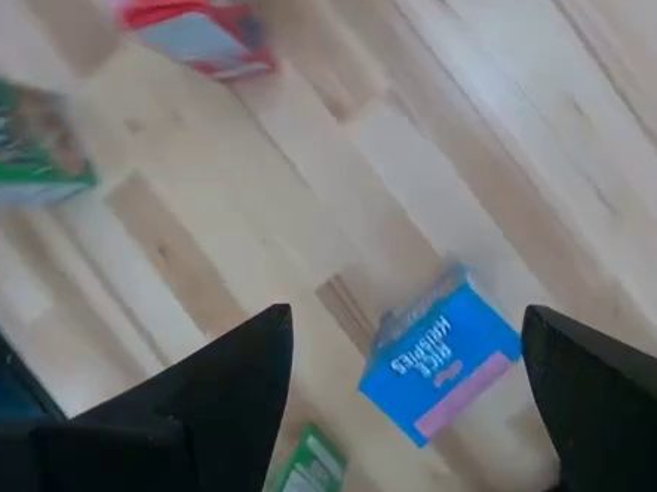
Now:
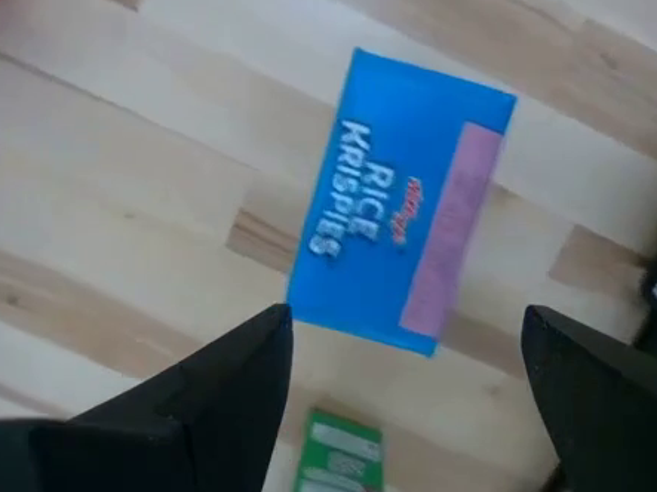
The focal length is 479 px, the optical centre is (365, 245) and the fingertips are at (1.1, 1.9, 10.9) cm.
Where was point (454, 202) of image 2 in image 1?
[472, 383]
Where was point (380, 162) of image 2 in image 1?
[447, 344]
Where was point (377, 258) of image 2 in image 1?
[426, 389]
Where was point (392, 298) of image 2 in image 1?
[418, 409]
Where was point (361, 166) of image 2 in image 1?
[437, 341]
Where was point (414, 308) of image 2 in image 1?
[426, 420]
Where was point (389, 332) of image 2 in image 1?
[406, 425]
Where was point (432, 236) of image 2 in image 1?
[453, 391]
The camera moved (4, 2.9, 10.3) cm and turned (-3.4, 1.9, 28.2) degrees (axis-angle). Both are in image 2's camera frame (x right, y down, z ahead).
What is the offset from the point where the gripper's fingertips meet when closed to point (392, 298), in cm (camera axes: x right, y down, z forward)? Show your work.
Match in image 1: (418, 409)
Lens distortion: small
With the camera's turn undone = (418, 409) rotated by (3.4, -1.9, -28.2) degrees = (465, 339)
Disparity in x = 465 - 392 = 73 px
Pixels from centre = 465 - 365 = 100 px
Depth = (focal length · move right - pixels from centre · move ahead) / disparity = (479 · 4 - 100 · 10.3) / 73 = (1916 - 1030) / 73 = 886 / 73 = 12.1 cm
Right of the camera = (x - centre x) · depth / focal length = (392 - 365) · 12.1 / 479 = 0.7 cm
Down from the camera = (y - centre y) · depth / focal length = (298 - 245) · 12.1 / 479 = 1.3 cm
Offset = (right, down, depth) - fingertips = (0.7, 1.3, 12.1) - (1.1, 1.9, 10.9) = (-0.4, -0.6, 1.2) cm
Would closing now pinch that exact spot? maybe
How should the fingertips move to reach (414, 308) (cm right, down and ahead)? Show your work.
Match in image 1: (426, 420)
Lens distortion: small
With the camera's turn undone = (426, 420) rotated by (3.4, -1.9, -28.2) degrees = (476, 344)
Disparity in x = 476 - 414 = 62 px
Pixels from centre = 476 - 365 = 111 px
Depth = (focal length · move right - pixels from centre · move ahead) / disparity = (479 · 4 - 111 · 10.3) / 62 = (1916 - 1143.3) / 62 = 772.7 / 62 = 12.5 cm
Right of the camera = (x - centre x) · depth / focal length = (414 - 365) · 12.5 / 479 = 1.3 cm
Down from the camera = (y - centre y) · depth / focal length = (308 - 245) · 12.5 / 479 = 1.6 cm
Offset = (right, down, depth) - fingertips = (1.3, 1.6, 12.5) - (1.1, 1.9, 10.9) = (0.2, -0.3, 1.6) cm
Would closing now pinch that exact spot? no
